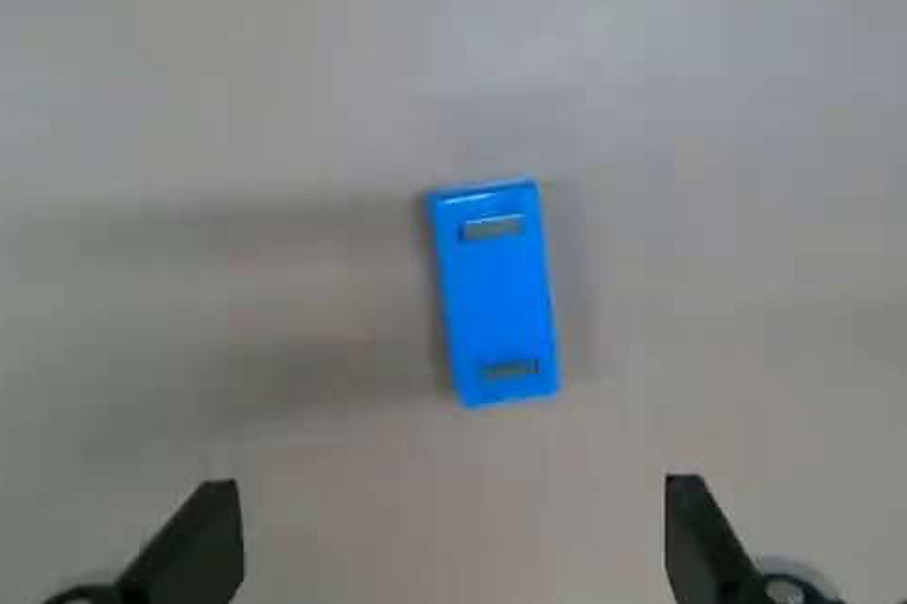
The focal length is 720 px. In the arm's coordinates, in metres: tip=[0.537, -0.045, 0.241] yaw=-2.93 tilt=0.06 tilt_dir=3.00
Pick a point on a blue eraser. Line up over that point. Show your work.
Blue eraser: pixel (495, 292)
Going straight down, the gripper lands at: (461, 281)
Error right in the image ≈ 0.017 m
Error up in the image ≈ -0.006 m
Image right, in the arm's axes = (cos(yaw), sin(yaw)) = (cos(-2.93), sin(-2.93)) = (-0.978, -0.210)
Image up, in the arm's axes = (-sin(yaw), cos(yaw)) = (0.210, -0.978)
Move = error right · image right + error up · image up = 0.017 · (-0.978, -0.210) + (-0.006) · (0.210, -0.978) = (-0.018, 0.002) m
Goal = tip + move = (0.537, -0.045) + (-0.018, 0.002) = (0.519, -0.043) m
Length of the move = √((-0.018)² + 0.002²) = 0.018 m
Lined up to begin with (within 0.02 m)? 0.018 < 0.02, so yes
